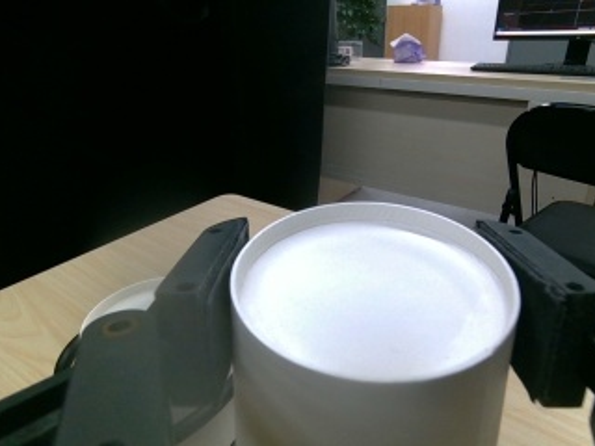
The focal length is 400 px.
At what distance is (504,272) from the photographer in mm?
80

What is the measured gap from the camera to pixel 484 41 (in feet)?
10.135

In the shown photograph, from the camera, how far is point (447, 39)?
10.666ft

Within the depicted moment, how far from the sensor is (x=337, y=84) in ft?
5.340

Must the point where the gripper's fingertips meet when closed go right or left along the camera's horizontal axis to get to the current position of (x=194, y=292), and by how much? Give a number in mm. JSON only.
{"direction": "left", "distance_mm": 35}

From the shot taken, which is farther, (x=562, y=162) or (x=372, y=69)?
(x=372, y=69)

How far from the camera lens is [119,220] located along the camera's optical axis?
1300 mm

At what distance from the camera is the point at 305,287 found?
0.279 feet

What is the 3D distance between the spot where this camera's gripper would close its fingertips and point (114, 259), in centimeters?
46.5

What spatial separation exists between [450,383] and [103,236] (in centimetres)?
135.6

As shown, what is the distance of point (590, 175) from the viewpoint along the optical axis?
0.798 meters

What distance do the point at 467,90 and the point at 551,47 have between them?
2.588 ft

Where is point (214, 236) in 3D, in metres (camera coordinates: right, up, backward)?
(-0.019, -0.003, -0.095)

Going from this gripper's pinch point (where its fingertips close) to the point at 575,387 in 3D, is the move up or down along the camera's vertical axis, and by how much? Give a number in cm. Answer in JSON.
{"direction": "down", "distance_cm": 2.2}

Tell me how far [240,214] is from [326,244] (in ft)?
1.708

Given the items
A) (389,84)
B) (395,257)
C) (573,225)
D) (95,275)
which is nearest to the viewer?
(395,257)

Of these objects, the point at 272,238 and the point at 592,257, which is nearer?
the point at 272,238

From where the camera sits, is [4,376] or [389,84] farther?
[389,84]

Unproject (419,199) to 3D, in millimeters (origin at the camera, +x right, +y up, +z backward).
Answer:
(488, 93, -1588)

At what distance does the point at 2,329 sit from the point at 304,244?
424 millimetres

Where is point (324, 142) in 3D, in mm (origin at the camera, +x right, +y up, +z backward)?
(120, 354, -1766)

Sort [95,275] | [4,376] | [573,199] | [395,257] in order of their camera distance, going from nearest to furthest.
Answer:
[395,257], [4,376], [95,275], [573,199]

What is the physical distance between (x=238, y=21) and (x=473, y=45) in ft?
8.287

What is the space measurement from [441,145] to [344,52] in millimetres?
715

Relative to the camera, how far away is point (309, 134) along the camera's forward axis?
1428 millimetres

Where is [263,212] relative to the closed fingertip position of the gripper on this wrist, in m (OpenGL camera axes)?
(-0.067, 0.024, -0.500)

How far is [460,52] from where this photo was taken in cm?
321.1
